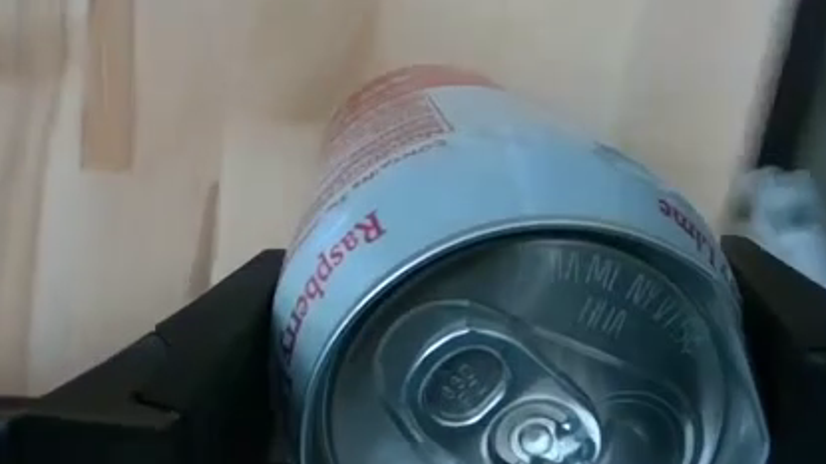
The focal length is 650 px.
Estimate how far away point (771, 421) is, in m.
0.073
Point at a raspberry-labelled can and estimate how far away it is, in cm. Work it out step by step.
Location: (526, 353)
Edge pixels: (275, 293), (739, 293)
Span in pixels = 739 − 275 = 464 px
Real span ≈ 5.9 cm
Distance = focal length × real span / span in pixels = 650 × 5.9 / 464 = 8.3 cm
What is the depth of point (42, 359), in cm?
21.3
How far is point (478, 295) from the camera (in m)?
0.076
